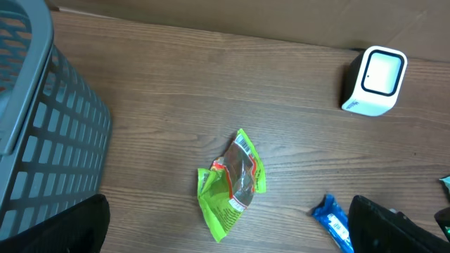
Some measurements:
In the real scene, the scanner @ (x=377, y=80) and the grey slatted basket @ (x=35, y=126) are separated by 55.9 cm, point to point.
The camera sees the grey slatted basket at a depth of 24.1 cm.
Measured end to end, the scanner is approximately 14.2 cm.
